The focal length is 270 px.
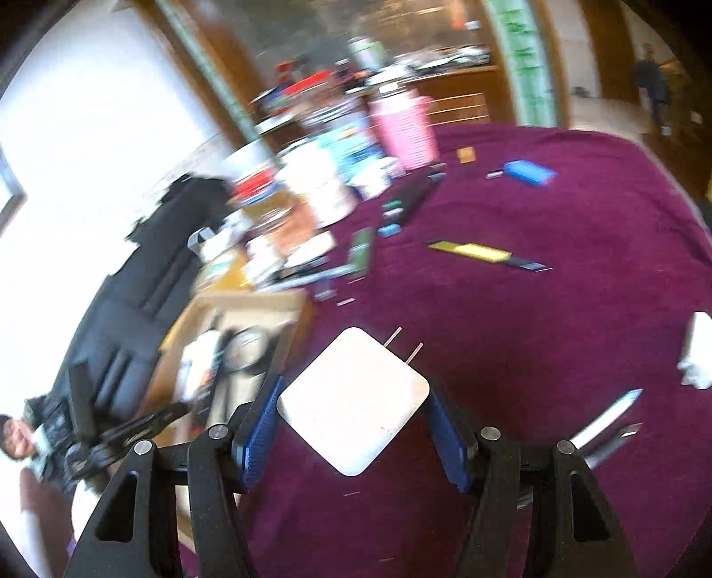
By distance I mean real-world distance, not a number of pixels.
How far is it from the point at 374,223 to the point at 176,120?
1.720m

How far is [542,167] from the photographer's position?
31.5 centimetres

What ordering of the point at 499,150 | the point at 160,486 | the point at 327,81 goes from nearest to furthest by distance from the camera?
the point at 160,486 < the point at 327,81 < the point at 499,150

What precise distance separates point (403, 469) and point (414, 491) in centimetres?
2.1

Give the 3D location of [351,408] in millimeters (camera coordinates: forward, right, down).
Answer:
(97, 0, 38)

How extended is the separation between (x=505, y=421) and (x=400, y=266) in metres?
0.201

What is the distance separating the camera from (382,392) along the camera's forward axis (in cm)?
9.9

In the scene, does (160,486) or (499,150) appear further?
(499,150)

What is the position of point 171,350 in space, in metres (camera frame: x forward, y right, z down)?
(0.325, -0.257, 0.064)

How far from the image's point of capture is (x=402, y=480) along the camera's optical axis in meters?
0.176

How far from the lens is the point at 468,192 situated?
344 mm

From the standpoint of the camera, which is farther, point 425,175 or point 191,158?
point 191,158

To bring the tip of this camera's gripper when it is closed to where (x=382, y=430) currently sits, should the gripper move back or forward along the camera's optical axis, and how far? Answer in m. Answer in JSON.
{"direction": "back", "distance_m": 0.037}

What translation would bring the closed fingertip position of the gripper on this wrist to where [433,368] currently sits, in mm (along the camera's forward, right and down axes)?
(94, 69, 17)

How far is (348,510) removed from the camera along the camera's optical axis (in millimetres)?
174

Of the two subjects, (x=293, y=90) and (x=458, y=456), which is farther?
(x=293, y=90)

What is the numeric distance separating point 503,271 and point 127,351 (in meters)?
1.292

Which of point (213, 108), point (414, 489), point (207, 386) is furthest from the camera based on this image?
point (213, 108)

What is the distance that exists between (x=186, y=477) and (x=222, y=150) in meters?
1.987

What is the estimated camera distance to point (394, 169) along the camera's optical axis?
423 millimetres

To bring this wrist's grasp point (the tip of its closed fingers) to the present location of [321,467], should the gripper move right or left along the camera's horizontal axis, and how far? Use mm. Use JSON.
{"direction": "left", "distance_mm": 28}

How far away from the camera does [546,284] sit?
21.7 cm

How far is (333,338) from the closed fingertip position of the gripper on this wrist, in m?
0.160

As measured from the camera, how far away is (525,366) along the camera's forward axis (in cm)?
18.7

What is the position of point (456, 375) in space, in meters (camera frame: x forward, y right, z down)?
(0.210, 0.087, 0.058)

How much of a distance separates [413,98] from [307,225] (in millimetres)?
275

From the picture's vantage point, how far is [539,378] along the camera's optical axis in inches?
6.93
